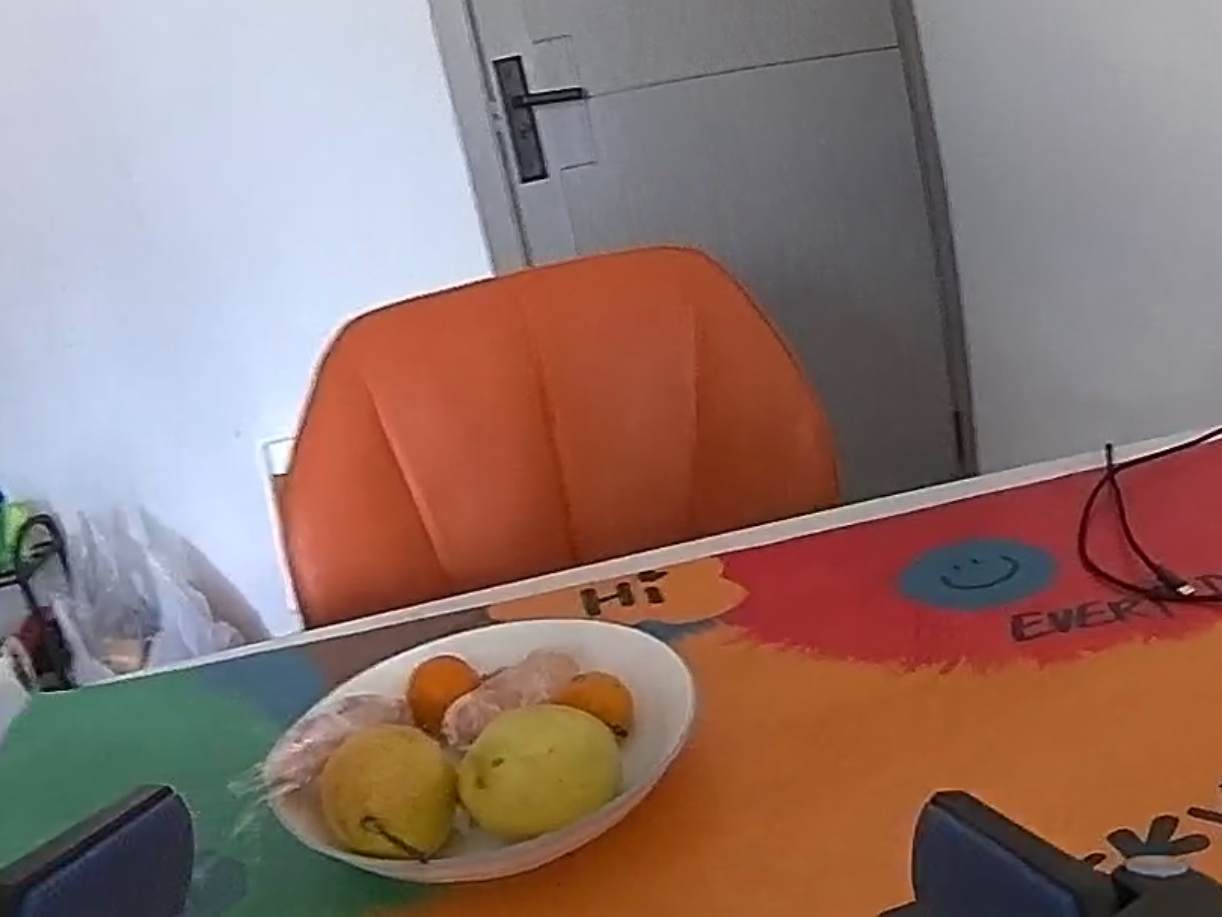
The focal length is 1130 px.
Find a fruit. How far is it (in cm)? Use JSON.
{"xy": [543, 768], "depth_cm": 44.0}
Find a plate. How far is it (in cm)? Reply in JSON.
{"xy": [661, 686], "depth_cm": 52.5}
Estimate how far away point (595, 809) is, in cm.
44.9
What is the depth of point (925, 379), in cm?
217.3
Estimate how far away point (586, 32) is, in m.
1.907
